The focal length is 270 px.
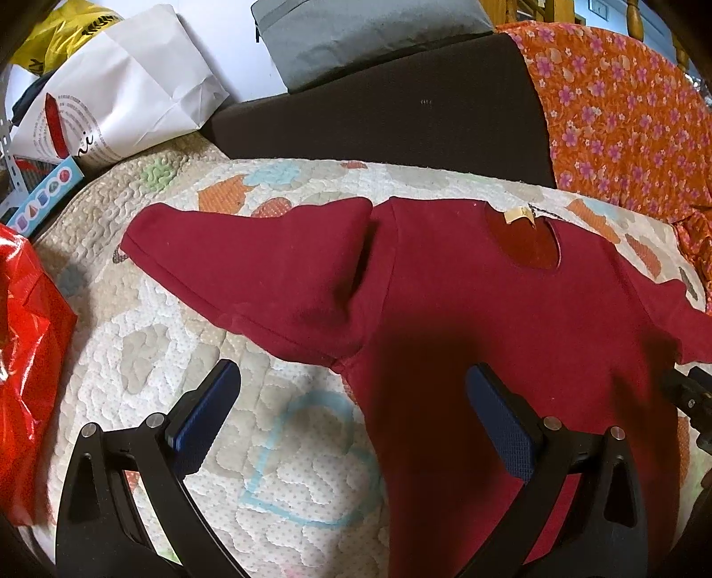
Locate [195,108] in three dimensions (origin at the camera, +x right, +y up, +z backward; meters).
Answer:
(-0.285, 0.332, -0.354)

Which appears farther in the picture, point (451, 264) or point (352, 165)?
point (352, 165)

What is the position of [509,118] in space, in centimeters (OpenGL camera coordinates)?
(23.9, 26.4, -30.7)

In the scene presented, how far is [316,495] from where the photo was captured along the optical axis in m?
0.135

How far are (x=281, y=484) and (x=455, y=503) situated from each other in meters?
0.108

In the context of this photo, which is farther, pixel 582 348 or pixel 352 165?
pixel 352 165

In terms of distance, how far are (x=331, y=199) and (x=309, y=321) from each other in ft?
0.638

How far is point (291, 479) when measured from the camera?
0.465 feet

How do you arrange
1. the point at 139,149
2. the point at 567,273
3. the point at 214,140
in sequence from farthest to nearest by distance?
the point at 214,140
the point at 139,149
the point at 567,273

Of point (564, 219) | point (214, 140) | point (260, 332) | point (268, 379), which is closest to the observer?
point (260, 332)

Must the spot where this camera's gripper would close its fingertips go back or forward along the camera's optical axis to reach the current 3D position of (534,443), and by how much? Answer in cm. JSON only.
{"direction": "back", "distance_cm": 7.3}

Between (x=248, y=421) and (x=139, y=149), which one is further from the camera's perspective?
(x=139, y=149)

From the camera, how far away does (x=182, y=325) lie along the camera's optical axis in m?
0.213

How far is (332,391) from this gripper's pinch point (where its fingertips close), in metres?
0.066

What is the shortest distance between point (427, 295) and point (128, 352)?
276 mm

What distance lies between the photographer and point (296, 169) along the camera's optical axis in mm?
374

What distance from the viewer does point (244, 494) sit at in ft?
0.433

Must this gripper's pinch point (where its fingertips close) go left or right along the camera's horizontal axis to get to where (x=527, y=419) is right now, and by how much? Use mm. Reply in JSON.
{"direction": "right", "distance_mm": 56}

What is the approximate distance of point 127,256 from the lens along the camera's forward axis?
10.42 inches

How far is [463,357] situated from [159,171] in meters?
0.548

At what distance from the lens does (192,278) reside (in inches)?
9.15

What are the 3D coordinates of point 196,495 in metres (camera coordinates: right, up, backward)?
(-0.107, -0.139, -0.126)

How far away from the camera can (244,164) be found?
39.9 cm

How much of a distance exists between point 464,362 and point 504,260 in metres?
0.122

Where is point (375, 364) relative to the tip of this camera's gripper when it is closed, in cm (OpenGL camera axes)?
(1.5, -1.3, -4.3)

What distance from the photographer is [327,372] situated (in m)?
0.193

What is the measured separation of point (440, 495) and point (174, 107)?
604 mm
